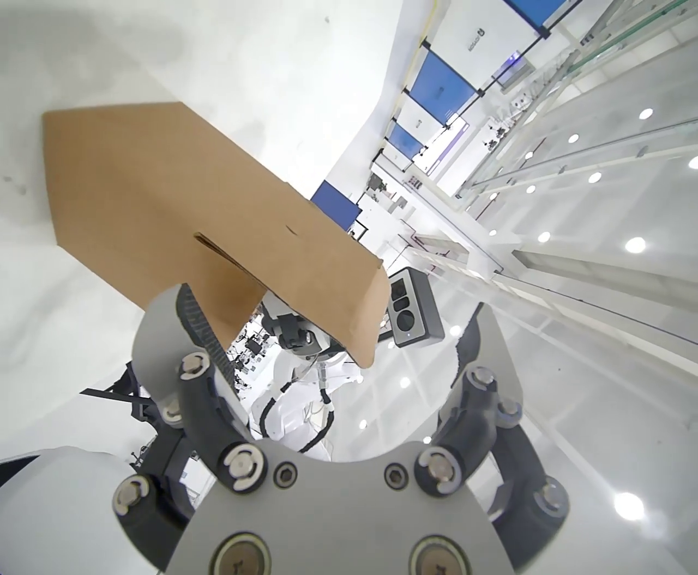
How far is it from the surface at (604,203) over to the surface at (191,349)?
I get 618.6 cm.

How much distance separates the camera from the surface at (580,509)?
294.8 cm from the camera.

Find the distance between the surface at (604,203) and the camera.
About 405.5 cm from the camera.

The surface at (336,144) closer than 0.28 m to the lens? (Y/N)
N

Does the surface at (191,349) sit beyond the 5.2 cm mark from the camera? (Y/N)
Y

